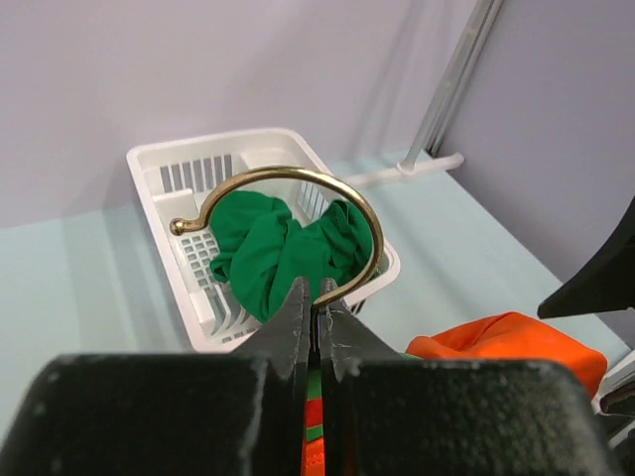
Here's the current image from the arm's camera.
Operator: Tell me the distance between the spot at pixel x=384, y=18 and the spot at pixel x=224, y=275. (Unit: inches) Tell me briefly.
Robot: Close to 22.3 in.
Operator: Guess how far the spot at pixel x=297, y=310 is from the lens. (Unit: inches) Answer in a sentence.
Robot: I'd say 4.2 in.
Operator: please estimate depth for the spot at pixel x=458, y=133
(Unit: inches) Answer in a sentence.
Robot: It's about 40.1 in away.
Operator: What is the distance between the camera and the spot at pixel x=554, y=72 (inches)? Answer in a sentence.
Robot: It's roughly 30.2 in from the lens.
Operator: What's the z-distance of the spot at pixel x=224, y=275 from the camera (inches)? Tell me briefly.
Robot: Around 24.5 in.
Operator: Depth to the spot at pixel x=171, y=162, please. (Unit: inches) Answer in a sentence.
Robot: The spot at pixel x=171, y=162 sits about 27.5 in away.
